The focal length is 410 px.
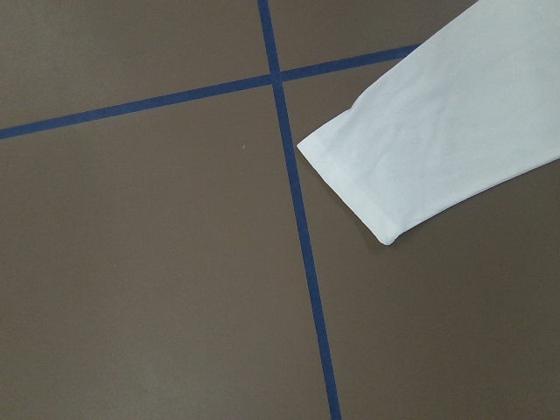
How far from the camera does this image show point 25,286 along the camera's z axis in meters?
0.41

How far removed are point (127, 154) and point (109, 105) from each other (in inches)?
2.02

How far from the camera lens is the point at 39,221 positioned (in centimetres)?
41.1

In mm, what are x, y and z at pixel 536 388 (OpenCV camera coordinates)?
(242, 166, 381)

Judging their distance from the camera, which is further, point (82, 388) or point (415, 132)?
point (82, 388)

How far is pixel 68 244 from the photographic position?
0.41 metres

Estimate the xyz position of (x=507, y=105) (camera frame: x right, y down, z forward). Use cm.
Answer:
(20.9, -9.9, 37.5)

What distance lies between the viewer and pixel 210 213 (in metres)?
0.40

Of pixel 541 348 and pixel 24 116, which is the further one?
pixel 24 116

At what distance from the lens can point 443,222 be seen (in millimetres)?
383

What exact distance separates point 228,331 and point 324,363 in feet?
0.32

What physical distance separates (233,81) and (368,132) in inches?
5.46

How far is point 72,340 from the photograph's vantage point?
0.41m

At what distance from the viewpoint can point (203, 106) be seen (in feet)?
1.30

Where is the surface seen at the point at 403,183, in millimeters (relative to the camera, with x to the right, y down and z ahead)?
(116, -27, 384)

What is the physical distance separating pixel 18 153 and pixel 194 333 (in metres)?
0.25

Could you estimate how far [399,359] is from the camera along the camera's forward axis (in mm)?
390

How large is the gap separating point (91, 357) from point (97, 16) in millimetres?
341

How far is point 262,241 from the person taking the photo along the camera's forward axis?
39.6 centimetres

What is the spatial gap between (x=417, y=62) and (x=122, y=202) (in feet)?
1.03
